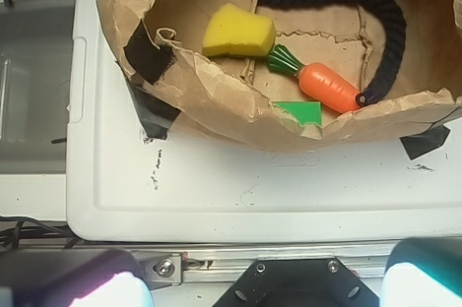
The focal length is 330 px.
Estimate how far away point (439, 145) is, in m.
0.29
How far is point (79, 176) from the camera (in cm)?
29.3
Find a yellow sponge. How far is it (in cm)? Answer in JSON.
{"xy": [240, 32], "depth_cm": 26.5}
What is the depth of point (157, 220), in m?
0.29
